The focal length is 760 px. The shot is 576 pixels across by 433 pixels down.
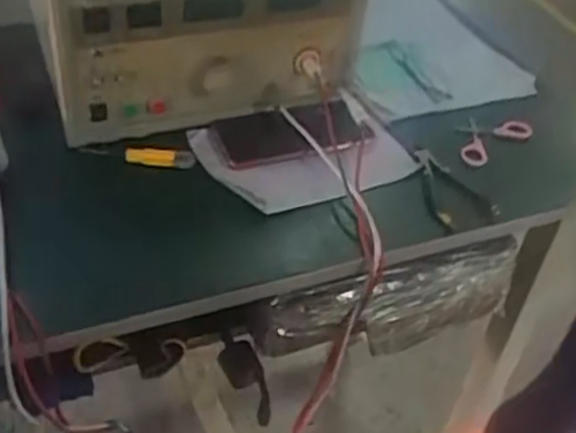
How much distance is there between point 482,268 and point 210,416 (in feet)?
2.01

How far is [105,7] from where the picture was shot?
2.565ft

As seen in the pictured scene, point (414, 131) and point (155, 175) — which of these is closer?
point (155, 175)

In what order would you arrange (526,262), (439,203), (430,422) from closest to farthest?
1. (439,203)
2. (526,262)
3. (430,422)

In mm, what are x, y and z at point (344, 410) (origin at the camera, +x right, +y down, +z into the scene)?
(109, 375, 1475)

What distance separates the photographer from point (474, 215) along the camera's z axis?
763 mm

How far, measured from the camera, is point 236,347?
824 mm

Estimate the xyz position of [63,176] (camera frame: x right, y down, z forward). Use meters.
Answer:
(-0.225, -0.040, 0.759)

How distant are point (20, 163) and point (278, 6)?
314mm

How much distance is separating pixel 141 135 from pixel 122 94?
0.156 ft

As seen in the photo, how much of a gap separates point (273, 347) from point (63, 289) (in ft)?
0.80

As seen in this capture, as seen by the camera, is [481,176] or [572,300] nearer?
[481,176]

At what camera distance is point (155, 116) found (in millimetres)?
825

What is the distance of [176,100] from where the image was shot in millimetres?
826

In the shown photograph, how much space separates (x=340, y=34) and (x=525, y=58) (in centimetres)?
54.2

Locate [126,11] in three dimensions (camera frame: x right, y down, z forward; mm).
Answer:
(-167, -212, 784)

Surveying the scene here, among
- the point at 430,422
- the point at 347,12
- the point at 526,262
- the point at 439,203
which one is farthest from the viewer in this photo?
the point at 430,422

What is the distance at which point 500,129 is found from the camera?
0.88 m

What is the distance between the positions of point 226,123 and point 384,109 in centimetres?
19.0

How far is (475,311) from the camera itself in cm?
90.5

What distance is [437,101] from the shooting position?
3.033 ft

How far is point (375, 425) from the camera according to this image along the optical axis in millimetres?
1509

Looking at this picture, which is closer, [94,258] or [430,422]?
[94,258]
